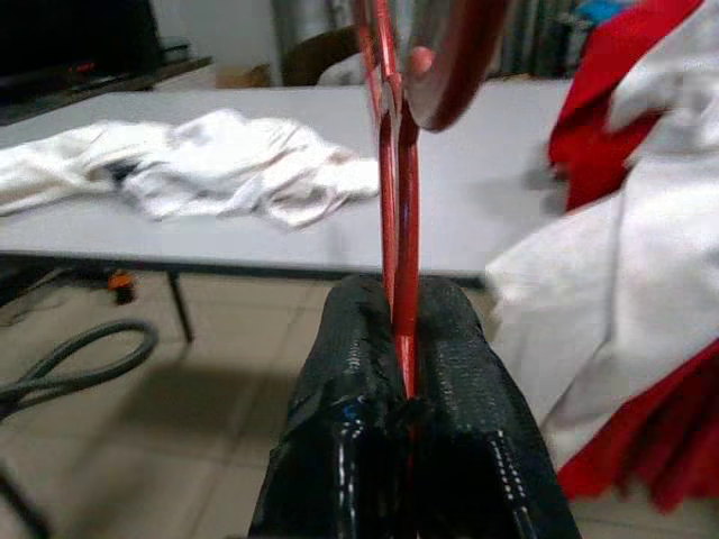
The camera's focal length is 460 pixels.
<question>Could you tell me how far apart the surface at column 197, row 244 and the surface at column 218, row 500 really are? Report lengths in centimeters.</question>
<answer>76.4 cm</answer>
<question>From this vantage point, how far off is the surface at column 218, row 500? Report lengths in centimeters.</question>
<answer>94.8 cm</answer>
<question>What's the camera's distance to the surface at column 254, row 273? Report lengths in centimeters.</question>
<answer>36.9 cm</answer>
